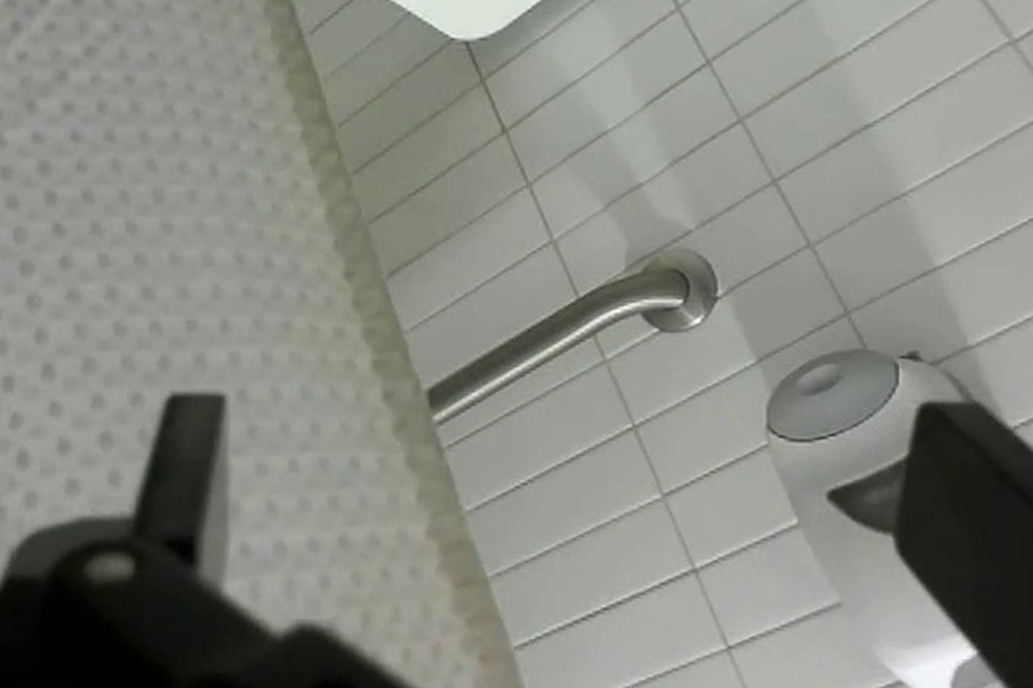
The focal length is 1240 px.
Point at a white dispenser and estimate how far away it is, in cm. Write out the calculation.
Position in the image: (864, 528)
Edge pixels: (862, 349), (889, 671)
Apparent size = √((889 - 862)² + (671 - 349)²) = 323 px
Physical size ≈ 25.3 cm
Distance = focal length · physical size / apparent size = 1240 · 25.3 / 323 = 97.1 cm
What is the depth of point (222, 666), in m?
0.092
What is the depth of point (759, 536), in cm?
115.2
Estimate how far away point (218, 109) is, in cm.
33.8
